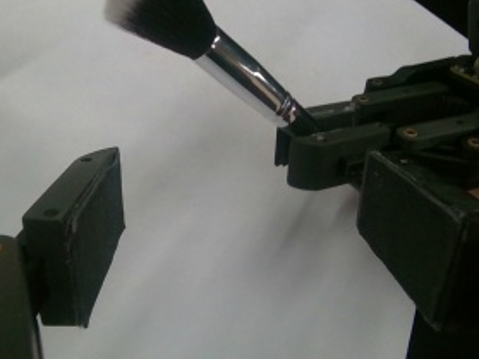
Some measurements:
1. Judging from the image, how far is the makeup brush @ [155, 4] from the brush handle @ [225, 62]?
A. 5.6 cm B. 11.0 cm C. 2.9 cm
C
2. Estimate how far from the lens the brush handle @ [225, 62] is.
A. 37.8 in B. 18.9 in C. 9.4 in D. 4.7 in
D
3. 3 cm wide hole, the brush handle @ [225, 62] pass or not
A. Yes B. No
A
